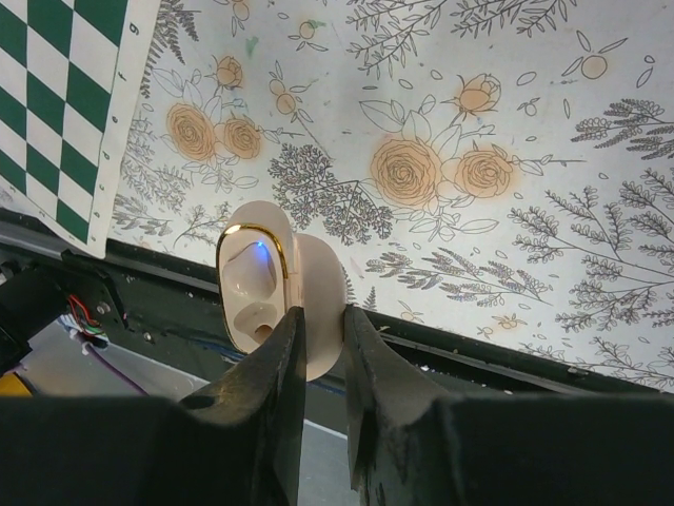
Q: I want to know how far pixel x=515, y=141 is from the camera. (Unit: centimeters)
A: The camera's distance to pixel x=515, y=141 comes out to 21.6 cm.
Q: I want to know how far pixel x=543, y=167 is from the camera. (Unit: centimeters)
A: The camera's distance to pixel x=543, y=167 comes out to 21.7 cm.
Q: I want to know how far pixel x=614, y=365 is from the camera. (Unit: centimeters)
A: The camera's distance to pixel x=614, y=365 comes out to 26.0 cm.
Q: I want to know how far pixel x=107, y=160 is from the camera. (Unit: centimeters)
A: The camera's distance to pixel x=107, y=160 comes out to 34.8 cm.
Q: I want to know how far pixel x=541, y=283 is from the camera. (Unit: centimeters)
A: The camera's distance to pixel x=541, y=283 comes out to 25.1 cm.
